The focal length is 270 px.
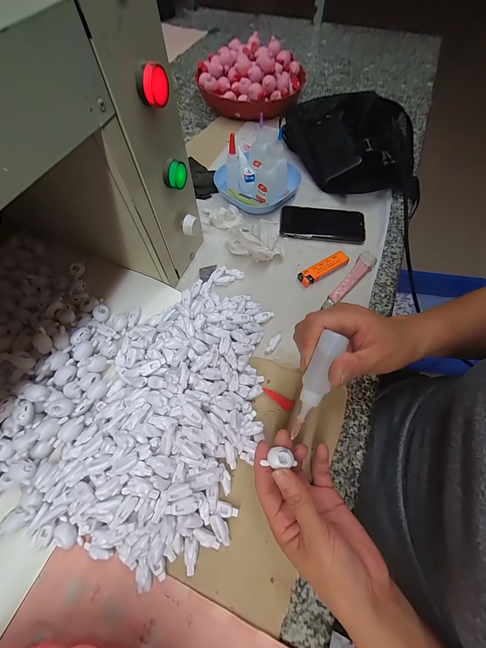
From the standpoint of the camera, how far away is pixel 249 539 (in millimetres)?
260

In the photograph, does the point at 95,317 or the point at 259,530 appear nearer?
the point at 259,530

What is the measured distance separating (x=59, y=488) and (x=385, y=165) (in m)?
0.638

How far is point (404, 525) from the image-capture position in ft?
0.876

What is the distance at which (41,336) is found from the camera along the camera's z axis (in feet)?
0.991

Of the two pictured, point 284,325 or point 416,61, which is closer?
point 284,325

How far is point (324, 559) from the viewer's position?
0.205m

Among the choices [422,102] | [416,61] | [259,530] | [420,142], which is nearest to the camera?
[259,530]

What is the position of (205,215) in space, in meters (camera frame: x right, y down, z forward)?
(-0.065, -0.188, 0.462)

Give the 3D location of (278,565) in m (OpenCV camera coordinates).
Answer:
(0.034, 0.229, 0.252)

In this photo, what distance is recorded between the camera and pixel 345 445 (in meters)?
0.298

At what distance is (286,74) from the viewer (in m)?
0.586

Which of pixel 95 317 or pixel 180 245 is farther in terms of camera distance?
pixel 180 245

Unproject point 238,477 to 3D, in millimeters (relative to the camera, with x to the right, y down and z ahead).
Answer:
(-5, 163, 282)

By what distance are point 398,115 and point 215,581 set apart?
70.1 cm

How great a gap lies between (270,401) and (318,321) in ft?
0.470

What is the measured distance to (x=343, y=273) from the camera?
39.9cm

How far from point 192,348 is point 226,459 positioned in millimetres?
127

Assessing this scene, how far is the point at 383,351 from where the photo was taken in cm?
22.4

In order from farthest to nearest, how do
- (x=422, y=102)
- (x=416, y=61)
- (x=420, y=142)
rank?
(x=416, y=61)
(x=422, y=102)
(x=420, y=142)

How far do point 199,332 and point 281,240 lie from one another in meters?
0.218

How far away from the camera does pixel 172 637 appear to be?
0.230 metres

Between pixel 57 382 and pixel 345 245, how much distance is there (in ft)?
1.416
